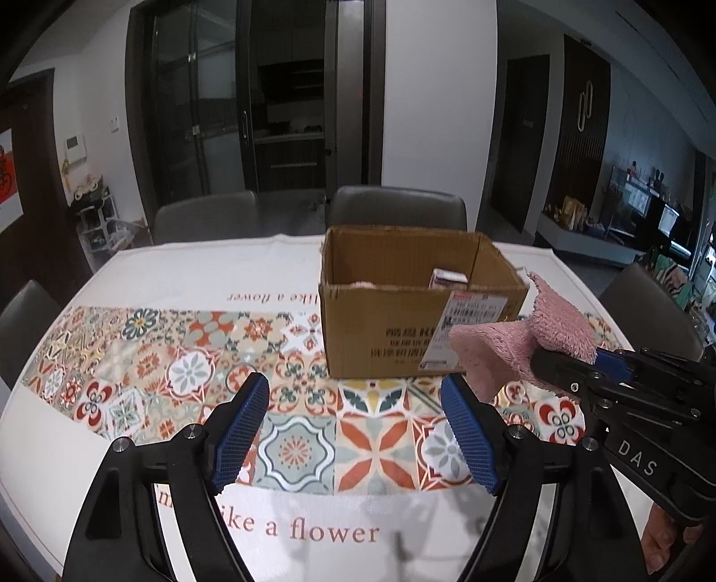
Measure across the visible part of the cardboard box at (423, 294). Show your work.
Physical size ~ 20.2 cm
Edges: (423, 228), (423, 375)
Size in the image = 375 - 228 = 147 px
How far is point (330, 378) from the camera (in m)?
0.36
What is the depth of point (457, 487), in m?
0.24
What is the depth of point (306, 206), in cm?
277.7
